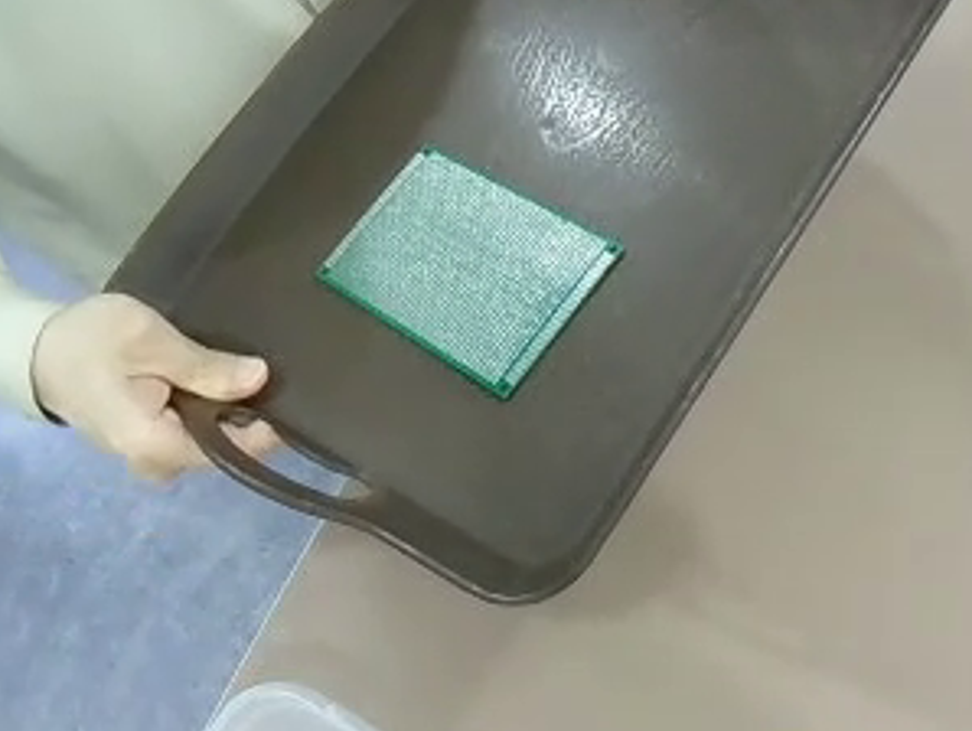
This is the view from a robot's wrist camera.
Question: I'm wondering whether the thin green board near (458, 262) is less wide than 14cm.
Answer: Yes

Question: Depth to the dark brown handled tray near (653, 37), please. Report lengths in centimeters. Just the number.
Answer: 54.1

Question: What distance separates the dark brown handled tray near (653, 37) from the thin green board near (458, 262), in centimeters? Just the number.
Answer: 14.5

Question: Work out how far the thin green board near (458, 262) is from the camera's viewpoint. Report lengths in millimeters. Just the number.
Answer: 518

